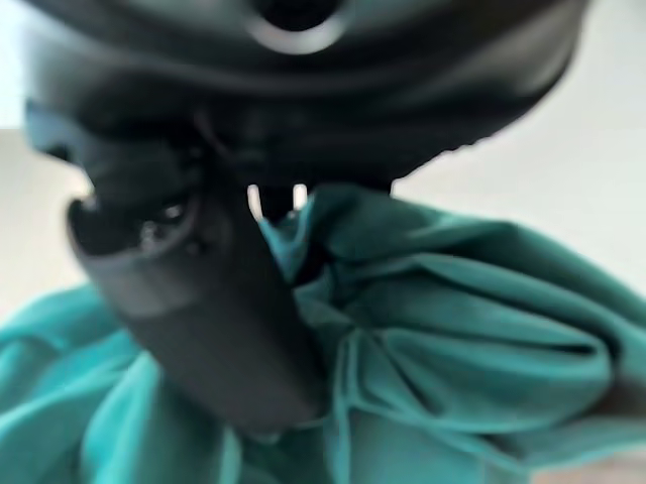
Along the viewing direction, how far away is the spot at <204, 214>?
6.9cm
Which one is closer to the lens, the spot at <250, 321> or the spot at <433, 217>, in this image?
the spot at <250, 321>
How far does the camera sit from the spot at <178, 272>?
6.9cm
